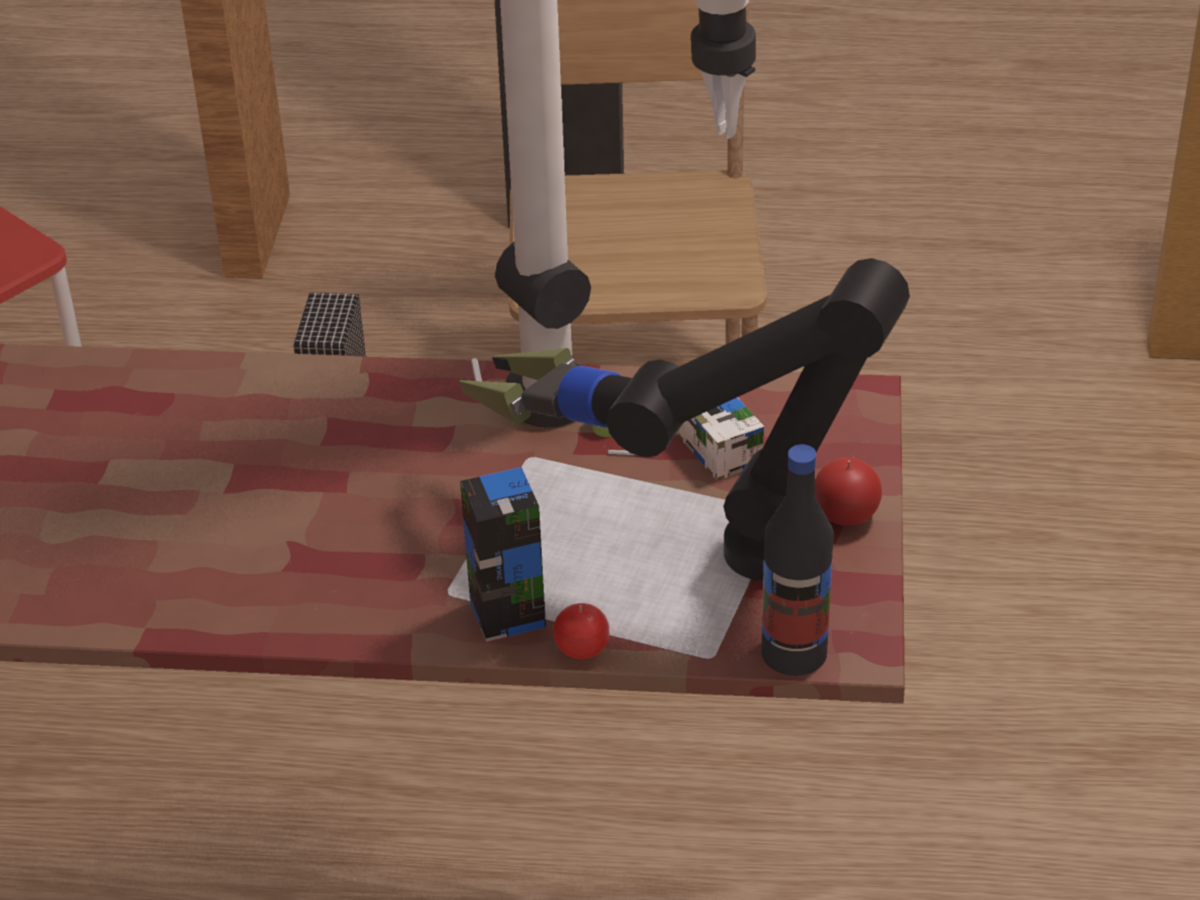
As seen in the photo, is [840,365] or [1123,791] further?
[1123,791]

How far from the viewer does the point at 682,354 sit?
182.60 inches

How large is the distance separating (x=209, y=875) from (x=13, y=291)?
1111mm

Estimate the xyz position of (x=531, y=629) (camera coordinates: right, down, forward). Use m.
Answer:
(-0.080, 0.210, 2.756)

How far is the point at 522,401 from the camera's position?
2.761 metres

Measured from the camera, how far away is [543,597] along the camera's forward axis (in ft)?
8.956

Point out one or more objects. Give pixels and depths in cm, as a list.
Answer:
- box (503, 553): 266.7 cm

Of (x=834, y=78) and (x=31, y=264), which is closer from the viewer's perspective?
(x=31, y=264)

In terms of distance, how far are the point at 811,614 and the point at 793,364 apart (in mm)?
286

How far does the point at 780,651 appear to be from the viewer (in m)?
2.675

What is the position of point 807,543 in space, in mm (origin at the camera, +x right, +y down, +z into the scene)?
(226, 102, 2569)

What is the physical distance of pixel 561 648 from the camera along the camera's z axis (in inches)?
106.37

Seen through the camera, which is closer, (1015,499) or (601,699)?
(601,699)

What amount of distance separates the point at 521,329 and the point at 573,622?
468 millimetres

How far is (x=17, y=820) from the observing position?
3762 millimetres

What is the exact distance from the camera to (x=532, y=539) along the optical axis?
2.667 m

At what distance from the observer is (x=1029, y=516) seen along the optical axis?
4.252 m

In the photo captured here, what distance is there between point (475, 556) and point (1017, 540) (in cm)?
176.0
